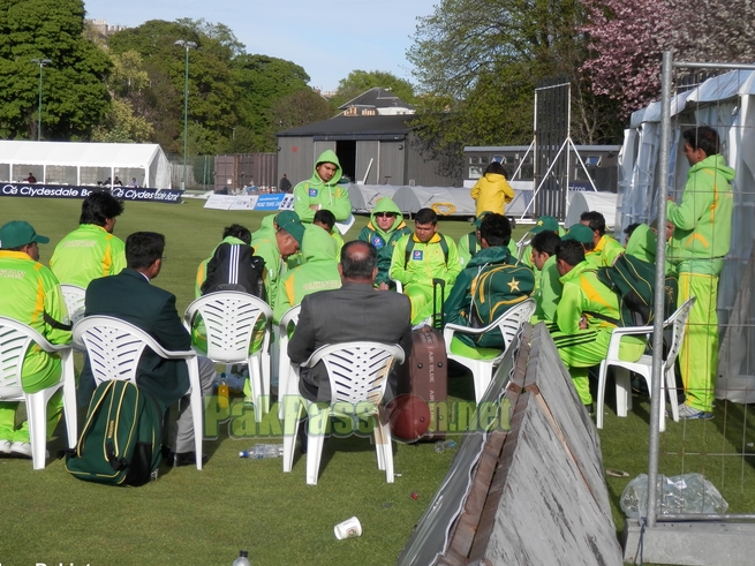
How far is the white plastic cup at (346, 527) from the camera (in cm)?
528.9
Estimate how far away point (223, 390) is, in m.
8.414
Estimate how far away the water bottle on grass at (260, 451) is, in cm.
691.8
